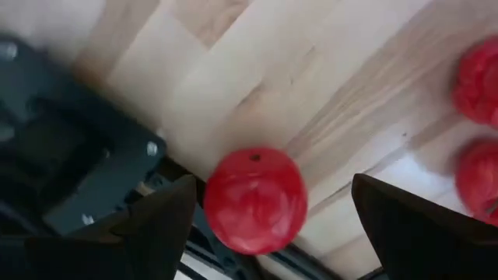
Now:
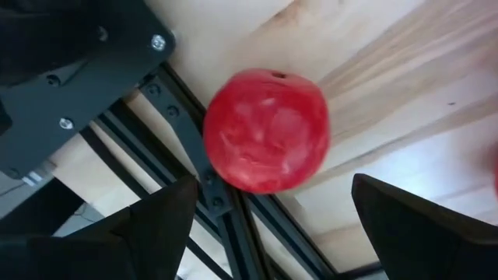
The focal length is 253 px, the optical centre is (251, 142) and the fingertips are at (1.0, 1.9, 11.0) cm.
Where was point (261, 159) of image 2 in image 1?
[255, 233]
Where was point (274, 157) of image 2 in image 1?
[265, 229]
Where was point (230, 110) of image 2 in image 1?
[222, 194]
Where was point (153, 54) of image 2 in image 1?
[150, 158]
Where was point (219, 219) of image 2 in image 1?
[233, 275]
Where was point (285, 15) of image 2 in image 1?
[250, 98]
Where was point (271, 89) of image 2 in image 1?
[251, 173]
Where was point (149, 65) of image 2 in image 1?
[148, 166]
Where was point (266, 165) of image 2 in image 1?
[260, 235]
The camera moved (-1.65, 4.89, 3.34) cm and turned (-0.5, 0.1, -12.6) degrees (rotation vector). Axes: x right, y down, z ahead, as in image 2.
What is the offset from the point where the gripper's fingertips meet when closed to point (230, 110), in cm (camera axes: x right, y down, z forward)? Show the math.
Match in image 1: (222, 194)
Lens distortion: small
Without the rotation = (222, 194) rotated by (0.5, -0.1, 12.6) degrees = (211, 184)
Parallax in y = 184 - 110 = 74 px
Pixels from centre = 184 - 142 = 42 px
Depth = (focal length * move down - pixels from centre * move ahead) / parallax = (253 * 4.89 - 42 * 3.34) / 74 = (1237.17 - 140.28) / 74 = 1096.89 / 74 = 14.8 cm
Right of the camera = (x - centre x) * depth / focal length = (230 - 251) * 14.8 / 253 = -1.2 cm
Down from the camera = (y - centre y) * depth / focal length = (110 - 142) * 14.8 / 253 = -1.9 cm
Offset = (right, down, depth) - fingertips = (-1.2, -1.9, 14.8) - (1.0, 1.9, 11.0) = (-2.2, -3.8, 3.8) cm
Is that point where the fingertips would close? no
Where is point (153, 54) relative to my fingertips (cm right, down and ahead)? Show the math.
Match in image 1: (150, 158)
Lens distortion: small
Without the rotation = (150, 158) rotated by (0.5, -0.1, 12.6) degrees = (149, 133)
Parallax in y = 133 - 54 = 79 px
Pixels from centre = 133 - 142 = -9 px
Depth = (focal length * move down - pixels from centre * move ahead) / parallax = (253 * 4.89 - (-9) * 3.34) / 79 = (1237.17 - (-30.06)) / 79 = 1267.23 / 79 = 16.0 cm
Right of the camera = (x - centre x) * depth / focal length = (153 - 251) * 16.0 / 253 = -6.2 cm
Down from the camera = (y - centre y) * depth / focal length = (54 - 142) * 16.0 / 253 = -5.6 cm
Offset = (right, down, depth) - fingertips = (-6.2, -5.6, 16.0) - (1.0, 1.9, 11.0) = (-7.2, -7.5, 5.0) cm
Is that point where the fingertips would close? no
